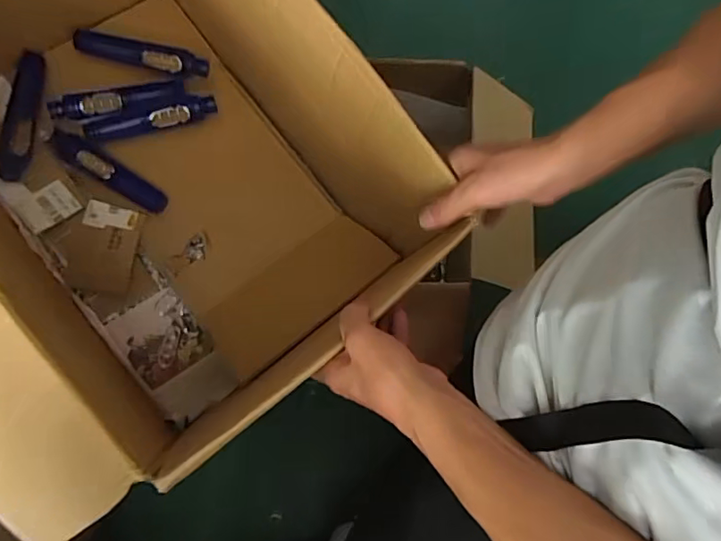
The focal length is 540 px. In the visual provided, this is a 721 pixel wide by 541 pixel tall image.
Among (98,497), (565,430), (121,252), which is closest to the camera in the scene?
(565,430)

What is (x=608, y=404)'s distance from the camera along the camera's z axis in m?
0.323

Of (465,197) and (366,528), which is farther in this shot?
(366,528)

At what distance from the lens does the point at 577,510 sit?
0.341 m

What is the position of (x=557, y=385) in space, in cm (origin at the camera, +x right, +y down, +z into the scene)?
(13.7, 8.0, 37.6)

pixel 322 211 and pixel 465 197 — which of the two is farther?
pixel 322 211

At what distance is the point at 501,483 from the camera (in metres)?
0.349

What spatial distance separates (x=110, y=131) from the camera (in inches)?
29.09

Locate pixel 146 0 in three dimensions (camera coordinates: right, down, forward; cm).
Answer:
(-30.8, -38.9, 78.8)

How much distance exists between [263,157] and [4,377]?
1.458 ft

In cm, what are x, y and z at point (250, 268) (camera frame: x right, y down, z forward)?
(-15.2, -0.2, 75.3)

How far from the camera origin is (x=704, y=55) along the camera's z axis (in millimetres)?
406

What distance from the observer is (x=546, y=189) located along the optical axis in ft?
1.512

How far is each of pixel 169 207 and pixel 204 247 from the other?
70 mm

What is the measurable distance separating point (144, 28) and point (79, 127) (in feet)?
0.581

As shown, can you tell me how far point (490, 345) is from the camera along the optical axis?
0.447m

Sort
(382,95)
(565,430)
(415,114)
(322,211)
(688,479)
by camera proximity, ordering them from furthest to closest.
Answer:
1. (415,114)
2. (322,211)
3. (382,95)
4. (565,430)
5. (688,479)

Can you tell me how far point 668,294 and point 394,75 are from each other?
0.679 metres

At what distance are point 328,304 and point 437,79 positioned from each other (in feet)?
1.398

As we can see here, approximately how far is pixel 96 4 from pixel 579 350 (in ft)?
2.510

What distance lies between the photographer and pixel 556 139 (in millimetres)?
450

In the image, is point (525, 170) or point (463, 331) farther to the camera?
point (463, 331)

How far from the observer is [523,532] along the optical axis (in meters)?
0.323
